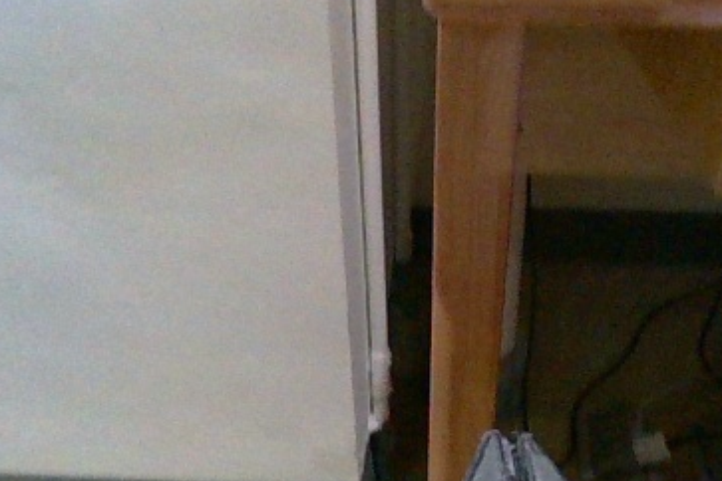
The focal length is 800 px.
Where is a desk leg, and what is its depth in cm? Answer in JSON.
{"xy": [480, 56], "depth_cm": 34.9}
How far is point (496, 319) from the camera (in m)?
0.43
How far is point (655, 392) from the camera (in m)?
1.24
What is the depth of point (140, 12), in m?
0.64
